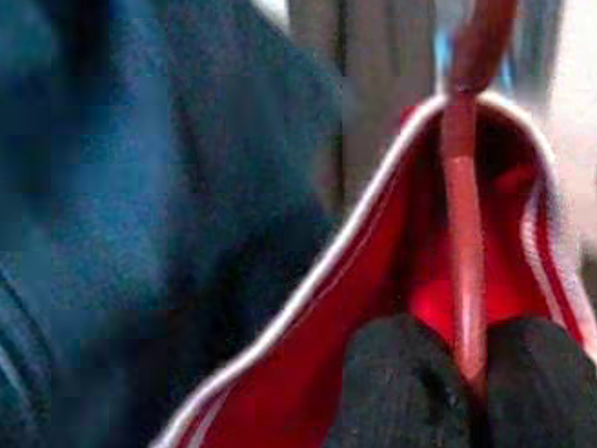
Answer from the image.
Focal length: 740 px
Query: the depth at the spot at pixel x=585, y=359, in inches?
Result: Estimated at 3.1 inches.
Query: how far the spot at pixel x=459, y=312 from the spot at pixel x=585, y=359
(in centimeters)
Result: I get 1.6 centimeters.
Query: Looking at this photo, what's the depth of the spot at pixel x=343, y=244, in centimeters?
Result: It's about 10.9 centimeters away.
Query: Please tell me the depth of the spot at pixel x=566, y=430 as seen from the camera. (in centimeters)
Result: 6.6 centimeters or so.
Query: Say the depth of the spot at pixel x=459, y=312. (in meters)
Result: 0.087 meters.
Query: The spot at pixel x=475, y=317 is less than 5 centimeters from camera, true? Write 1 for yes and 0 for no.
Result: 0
